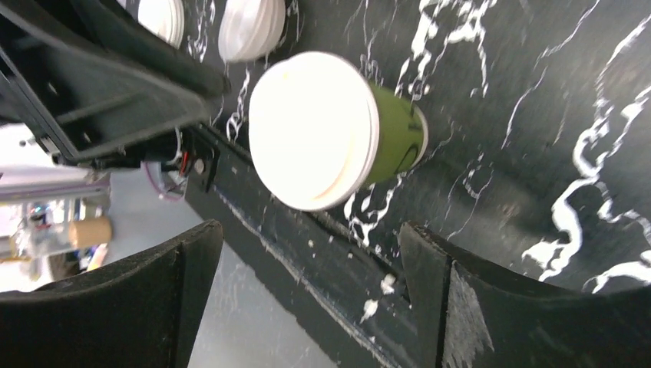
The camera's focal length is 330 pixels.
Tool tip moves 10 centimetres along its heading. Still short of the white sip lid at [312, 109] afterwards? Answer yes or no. no
